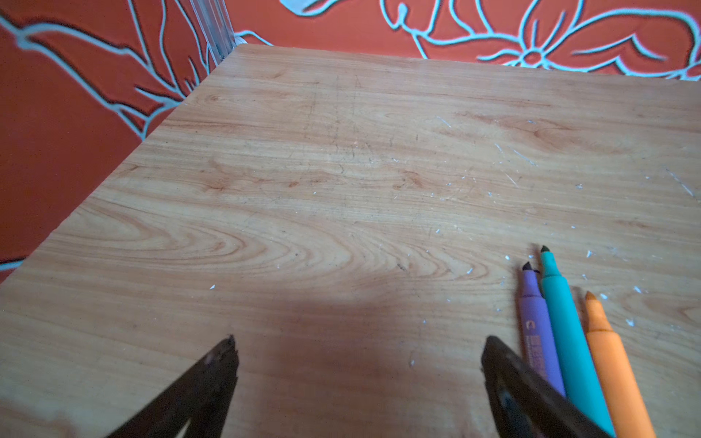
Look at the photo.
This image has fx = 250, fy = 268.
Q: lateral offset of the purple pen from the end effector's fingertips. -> 4.4 inches right.
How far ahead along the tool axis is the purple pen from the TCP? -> 1.6 inches.
